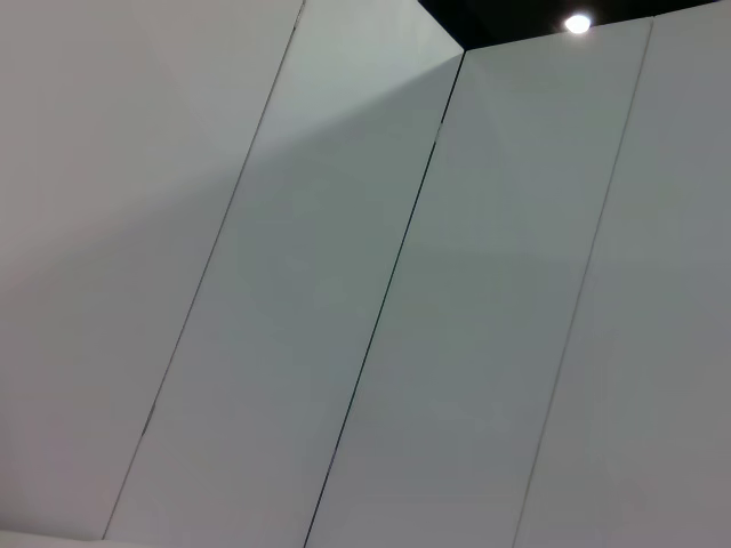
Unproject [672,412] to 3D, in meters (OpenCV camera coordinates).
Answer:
(0.420, 0.180, 0.939)

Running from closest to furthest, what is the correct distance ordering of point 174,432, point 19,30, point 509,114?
point 19,30
point 174,432
point 509,114

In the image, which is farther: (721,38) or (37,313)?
(721,38)

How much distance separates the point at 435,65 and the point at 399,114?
150 millimetres

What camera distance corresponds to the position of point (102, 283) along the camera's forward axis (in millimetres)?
956

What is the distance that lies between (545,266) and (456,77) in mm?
510

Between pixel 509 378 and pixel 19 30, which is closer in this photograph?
pixel 19 30

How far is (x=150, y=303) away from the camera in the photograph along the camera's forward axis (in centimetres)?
100.7

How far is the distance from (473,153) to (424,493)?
639mm

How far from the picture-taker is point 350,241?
4.190 ft

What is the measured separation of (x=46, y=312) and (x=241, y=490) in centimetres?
44.3

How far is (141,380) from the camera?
100.9 cm

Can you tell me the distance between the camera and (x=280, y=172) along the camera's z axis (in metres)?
1.16

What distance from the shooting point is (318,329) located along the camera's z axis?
4.063 feet

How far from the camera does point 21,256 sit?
878 millimetres

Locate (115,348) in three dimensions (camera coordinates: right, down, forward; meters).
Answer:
(-0.338, 0.098, 0.978)

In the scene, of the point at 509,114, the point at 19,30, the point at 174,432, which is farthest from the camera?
the point at 509,114

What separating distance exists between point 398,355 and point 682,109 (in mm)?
624

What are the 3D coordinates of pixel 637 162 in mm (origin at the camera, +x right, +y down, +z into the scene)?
(447, -185, 1121)

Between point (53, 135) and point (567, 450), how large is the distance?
0.82 metres

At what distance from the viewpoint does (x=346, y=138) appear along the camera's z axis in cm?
125.2

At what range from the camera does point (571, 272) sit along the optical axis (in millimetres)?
1121
